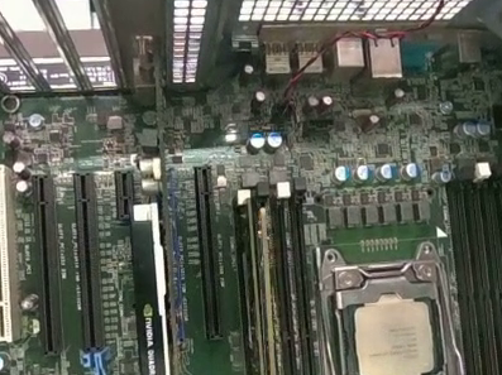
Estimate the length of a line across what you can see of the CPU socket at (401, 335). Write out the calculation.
True size ~ 7.6 cm
Edge pixels: (320, 345), (453, 329)
Size in the image = sqrt((453 - 320)**2 + (345 - 329)**2) = 134 px
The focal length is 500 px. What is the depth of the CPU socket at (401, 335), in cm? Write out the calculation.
Depth = focal length * true size / size in the image = 500 * 7.6 / 134 = 28.4 cm
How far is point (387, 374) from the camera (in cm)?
26.7
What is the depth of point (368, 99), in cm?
28.5
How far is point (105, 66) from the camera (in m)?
0.232
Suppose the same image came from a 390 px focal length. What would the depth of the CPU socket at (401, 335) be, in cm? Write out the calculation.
Depth = focal length * true size / size in the image = 390 * 7.6 / 134 = 22.1 cm
